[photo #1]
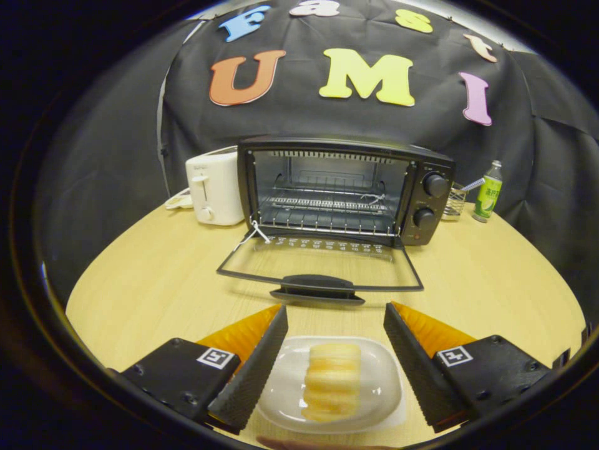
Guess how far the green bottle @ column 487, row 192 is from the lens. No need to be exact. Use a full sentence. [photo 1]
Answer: The green bottle @ column 487, row 192 sits 37 cm from the camera.
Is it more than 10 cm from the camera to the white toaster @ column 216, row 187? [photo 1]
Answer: yes
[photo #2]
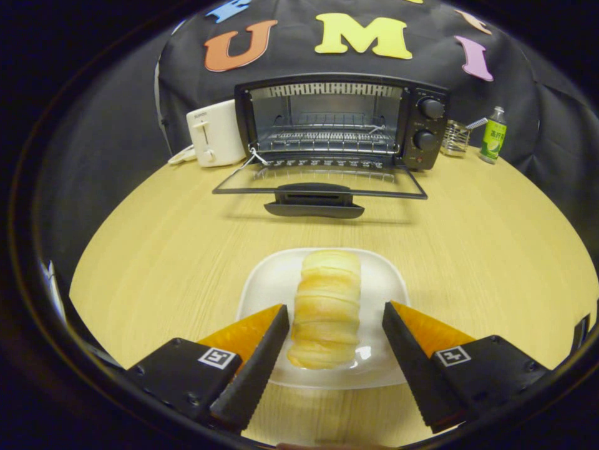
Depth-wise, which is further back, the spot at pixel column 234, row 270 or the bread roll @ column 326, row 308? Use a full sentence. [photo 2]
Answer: Of the spot at pixel column 234, row 270 and the bread roll @ column 326, row 308, the more distant from the viewpoint is the spot at pixel column 234, row 270.
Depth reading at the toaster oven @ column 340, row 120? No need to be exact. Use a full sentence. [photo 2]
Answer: The scene depth at the toaster oven @ column 340, row 120 is 43 cm.
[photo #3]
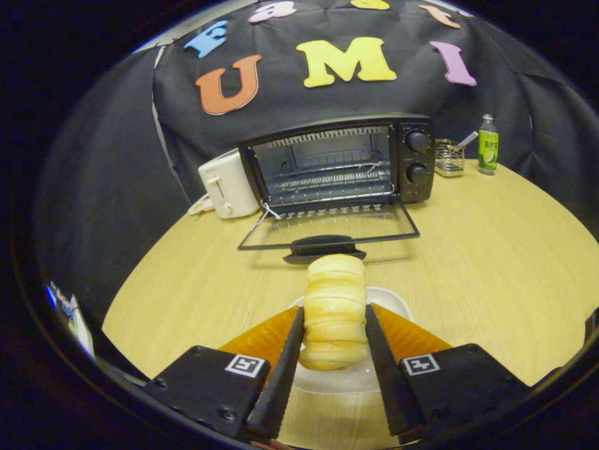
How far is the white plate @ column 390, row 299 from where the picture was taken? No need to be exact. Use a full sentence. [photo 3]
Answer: Measured from the camera, the white plate @ column 390, row 299 is 19 cm away.
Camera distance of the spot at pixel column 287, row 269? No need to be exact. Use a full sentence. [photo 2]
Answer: In camera coordinates, the spot at pixel column 287, row 269 has a depth of 19 cm.
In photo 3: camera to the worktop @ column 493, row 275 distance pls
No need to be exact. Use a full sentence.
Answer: The estimated depth of the worktop @ column 493, row 275 from the camera is 16 cm.
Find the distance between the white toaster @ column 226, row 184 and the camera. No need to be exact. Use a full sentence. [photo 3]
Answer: The z-distance from the camera to the white toaster @ column 226, row 184 is 41 cm.
